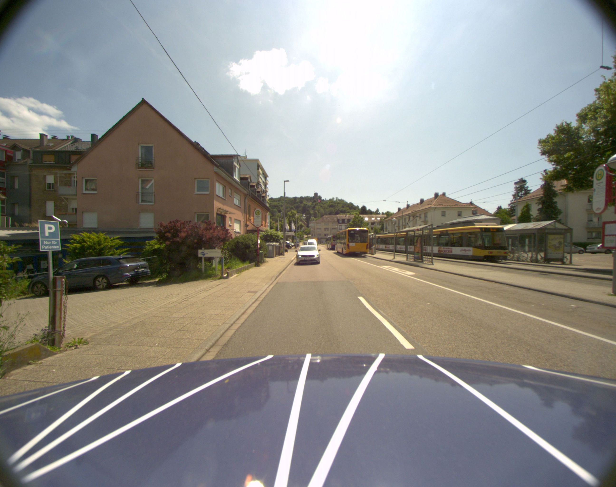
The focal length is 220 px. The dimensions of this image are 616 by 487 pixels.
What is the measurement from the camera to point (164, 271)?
11990 millimetres

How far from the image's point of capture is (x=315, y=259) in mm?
16493

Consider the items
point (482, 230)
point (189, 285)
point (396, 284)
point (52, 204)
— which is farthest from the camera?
point (52, 204)

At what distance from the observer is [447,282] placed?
8.50 metres

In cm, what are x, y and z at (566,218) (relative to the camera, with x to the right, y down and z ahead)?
(4325, -456, 3639)

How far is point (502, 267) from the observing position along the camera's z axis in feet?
42.7

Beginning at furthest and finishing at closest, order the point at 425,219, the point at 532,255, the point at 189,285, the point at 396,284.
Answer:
the point at 425,219, the point at 532,255, the point at 189,285, the point at 396,284

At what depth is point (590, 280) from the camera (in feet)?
28.4

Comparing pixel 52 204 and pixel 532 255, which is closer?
pixel 532 255

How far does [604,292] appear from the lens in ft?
20.6

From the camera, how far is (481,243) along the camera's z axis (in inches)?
753

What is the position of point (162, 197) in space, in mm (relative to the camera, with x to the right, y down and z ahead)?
(-11792, -3869, 17343)

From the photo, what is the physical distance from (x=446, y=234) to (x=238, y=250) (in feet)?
73.8

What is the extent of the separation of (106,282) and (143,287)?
4.28 feet

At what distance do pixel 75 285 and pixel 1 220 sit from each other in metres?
18.1

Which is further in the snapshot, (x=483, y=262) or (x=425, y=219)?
(x=425, y=219)

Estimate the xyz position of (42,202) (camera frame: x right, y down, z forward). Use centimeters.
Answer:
(-3529, -567, 2864)

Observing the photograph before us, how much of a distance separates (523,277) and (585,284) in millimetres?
1641

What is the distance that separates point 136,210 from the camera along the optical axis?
685 inches

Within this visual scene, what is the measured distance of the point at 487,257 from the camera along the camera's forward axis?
56.0 ft

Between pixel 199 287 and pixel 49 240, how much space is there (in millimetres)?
5630

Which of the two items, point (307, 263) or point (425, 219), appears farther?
point (425, 219)

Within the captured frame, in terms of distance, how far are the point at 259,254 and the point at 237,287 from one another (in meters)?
5.82
